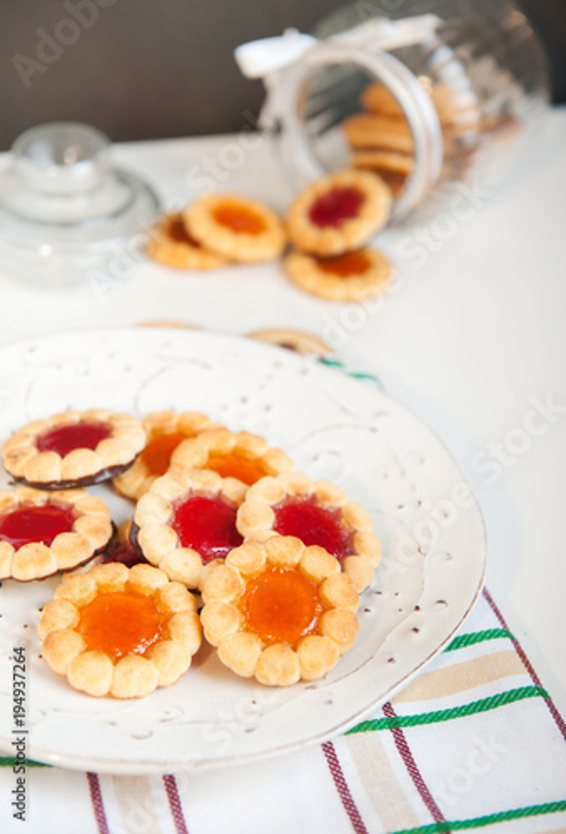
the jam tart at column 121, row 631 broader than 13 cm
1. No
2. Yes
1
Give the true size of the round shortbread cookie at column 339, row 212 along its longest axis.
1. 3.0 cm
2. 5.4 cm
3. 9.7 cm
2
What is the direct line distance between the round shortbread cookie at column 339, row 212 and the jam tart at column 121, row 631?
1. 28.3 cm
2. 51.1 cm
1
